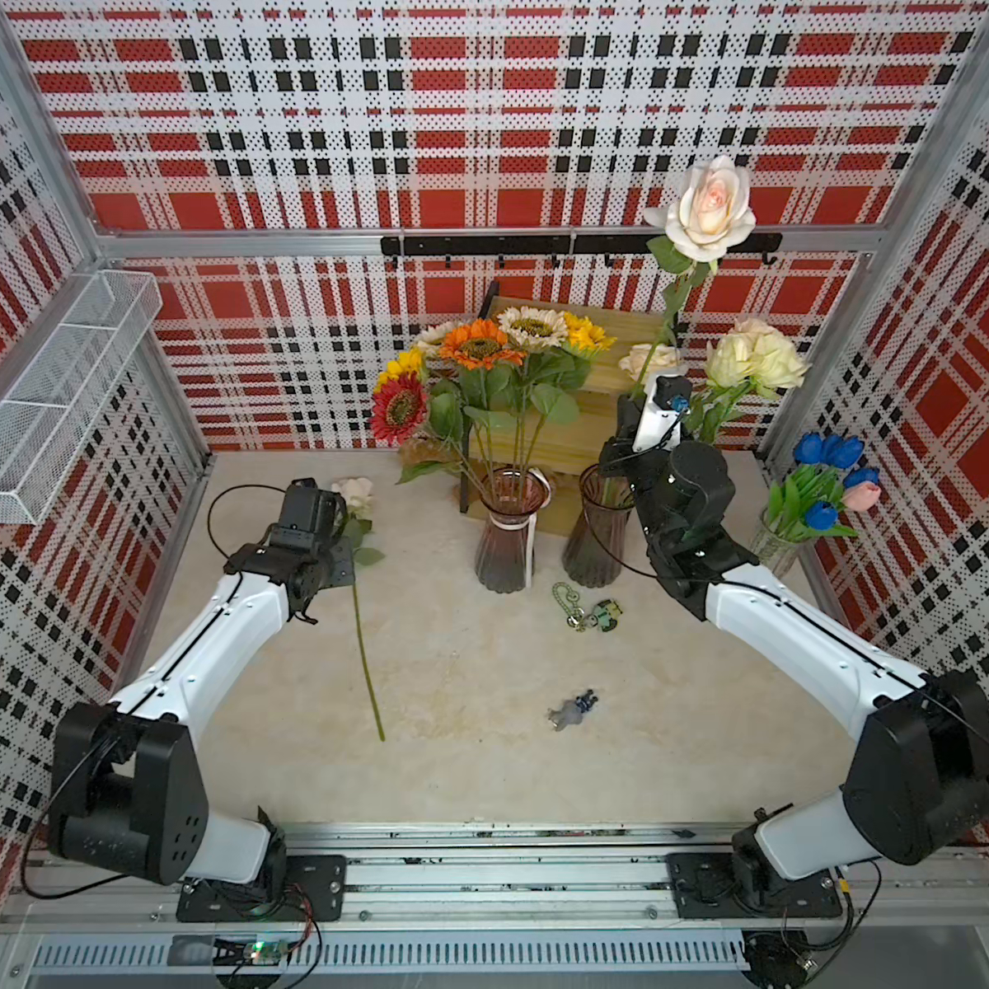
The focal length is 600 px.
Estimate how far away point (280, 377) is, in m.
1.156
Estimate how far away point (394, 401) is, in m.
0.726
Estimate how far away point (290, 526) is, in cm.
67.2
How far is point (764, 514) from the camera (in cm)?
89.7
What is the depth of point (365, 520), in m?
1.132
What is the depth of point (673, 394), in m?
0.632
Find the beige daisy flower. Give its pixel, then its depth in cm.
(540, 332), 75.0 cm
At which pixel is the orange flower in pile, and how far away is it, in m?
(477, 347), 0.752 m
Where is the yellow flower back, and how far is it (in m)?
(411, 358), 0.754 m
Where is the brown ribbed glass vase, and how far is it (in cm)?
(591, 559), 98.5 cm
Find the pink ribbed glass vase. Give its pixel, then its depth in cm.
(513, 497), 94.2 cm
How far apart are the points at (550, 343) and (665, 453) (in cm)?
19.2
